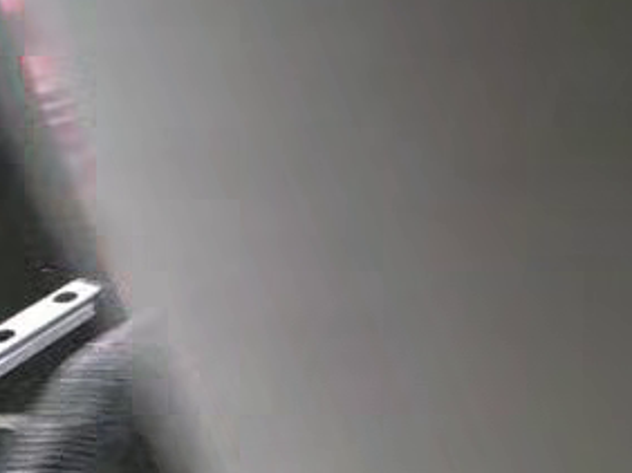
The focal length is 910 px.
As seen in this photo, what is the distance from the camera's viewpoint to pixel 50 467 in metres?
0.065

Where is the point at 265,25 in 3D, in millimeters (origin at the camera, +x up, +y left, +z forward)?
(10, 2, 43)

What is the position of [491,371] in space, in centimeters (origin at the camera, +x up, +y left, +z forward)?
(-0.7, -0.9, 4.7)

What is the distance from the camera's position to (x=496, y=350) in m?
0.047

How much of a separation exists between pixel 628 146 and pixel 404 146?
0.010 metres

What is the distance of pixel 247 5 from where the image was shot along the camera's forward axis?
0.139ft

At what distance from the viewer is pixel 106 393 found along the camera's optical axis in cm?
6.9

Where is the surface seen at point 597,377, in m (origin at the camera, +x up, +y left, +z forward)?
(-0.007, -0.015, 0.047)

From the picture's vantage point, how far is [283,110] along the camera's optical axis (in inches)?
1.74

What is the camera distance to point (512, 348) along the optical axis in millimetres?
47

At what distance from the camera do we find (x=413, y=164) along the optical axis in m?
0.044

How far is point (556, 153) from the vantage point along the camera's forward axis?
0.042 metres

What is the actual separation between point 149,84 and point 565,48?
0.068ft

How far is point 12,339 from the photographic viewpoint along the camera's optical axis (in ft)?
0.662

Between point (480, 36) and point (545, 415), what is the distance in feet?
0.068

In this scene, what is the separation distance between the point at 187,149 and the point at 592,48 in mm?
21
